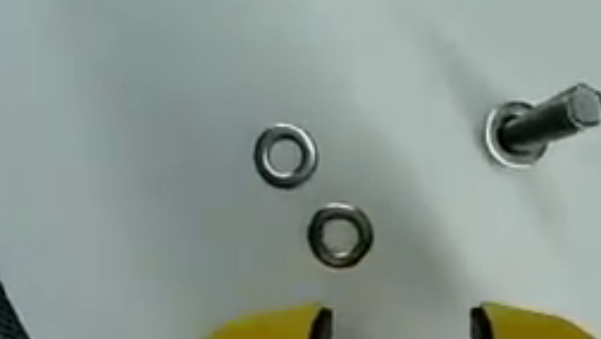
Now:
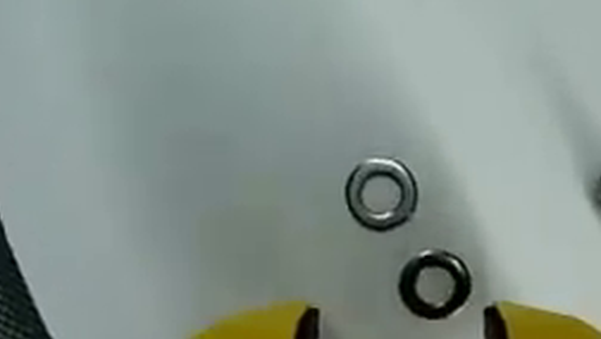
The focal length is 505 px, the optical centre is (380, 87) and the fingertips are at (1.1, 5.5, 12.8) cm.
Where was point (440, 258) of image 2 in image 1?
[344, 211]
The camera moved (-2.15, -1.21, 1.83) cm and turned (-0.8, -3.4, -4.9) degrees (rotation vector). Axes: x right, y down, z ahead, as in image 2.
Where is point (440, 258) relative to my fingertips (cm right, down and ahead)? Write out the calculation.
Match in image 1: (344, 211)
Lens distortion: small
Without the rotation = (344, 211) rotated by (0.8, 3.4, 4.9) degrees = (364, 201)
Disparity in x = 364 − 440 = -76 px
Pixels from centre = 364 − 380 = -16 px
Depth = (focal length × move right − pixels from centre × move ahead) ÷ disparity = (505 × (-2.15) − (-16) × 1.83) ÷ (-76) = (-1085.75 − (-29.28)) ÷ (-76) = -1056.47 ÷ (-76) = 13.9 cm
Right of the camera ≈ 1.8 cm
Down from the camera ≈ 4.9 cm
Offset = (right, down, depth) − fingertips = (1.8, 4.9, 13.9) − (1.1, 5.5, 12.8) = (0.7, -0.6, 1.1) cm
Would closing now pinch that exact spot? maybe
